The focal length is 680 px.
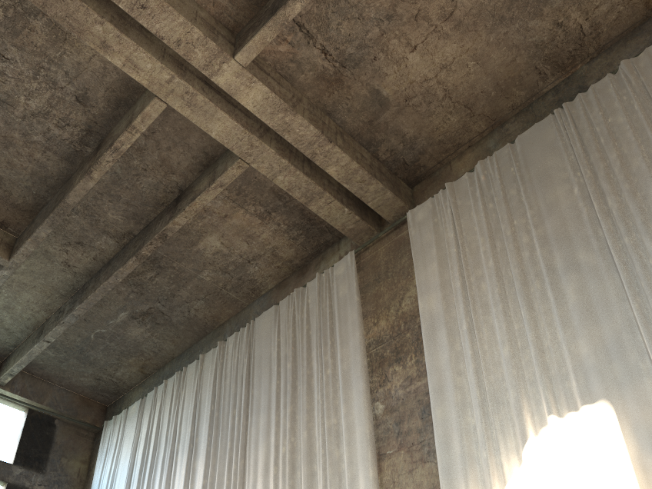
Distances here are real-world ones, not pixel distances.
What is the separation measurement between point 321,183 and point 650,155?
4.50m

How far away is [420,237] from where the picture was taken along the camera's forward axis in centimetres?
994

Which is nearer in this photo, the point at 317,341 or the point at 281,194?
the point at 317,341

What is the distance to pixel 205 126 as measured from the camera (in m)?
9.51

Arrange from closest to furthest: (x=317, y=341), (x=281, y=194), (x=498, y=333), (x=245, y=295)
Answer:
(x=498, y=333) < (x=317, y=341) < (x=281, y=194) < (x=245, y=295)

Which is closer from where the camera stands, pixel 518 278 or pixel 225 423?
pixel 518 278

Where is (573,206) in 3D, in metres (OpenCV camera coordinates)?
(2.93, -0.44, 8.17)

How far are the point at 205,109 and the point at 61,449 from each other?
9108mm

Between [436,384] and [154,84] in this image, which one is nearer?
[436,384]

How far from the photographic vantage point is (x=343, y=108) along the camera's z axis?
394 inches

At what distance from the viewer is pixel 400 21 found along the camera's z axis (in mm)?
9130

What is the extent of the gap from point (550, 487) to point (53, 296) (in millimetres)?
9785

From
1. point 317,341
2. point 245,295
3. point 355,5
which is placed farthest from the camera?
point 245,295

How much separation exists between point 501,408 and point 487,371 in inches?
20.9

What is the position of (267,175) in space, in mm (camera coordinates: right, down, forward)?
(-862, -991, 10118)

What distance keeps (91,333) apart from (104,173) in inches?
186

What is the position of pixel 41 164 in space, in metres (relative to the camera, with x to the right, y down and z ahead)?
(-4.36, -1.21, 10.58)

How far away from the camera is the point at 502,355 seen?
7691 millimetres

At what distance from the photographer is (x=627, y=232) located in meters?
7.37

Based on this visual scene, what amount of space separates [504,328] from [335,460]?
9.46 feet

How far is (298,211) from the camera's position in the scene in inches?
447

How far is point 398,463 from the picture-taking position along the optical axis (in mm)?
8183

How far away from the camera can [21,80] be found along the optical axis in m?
9.59
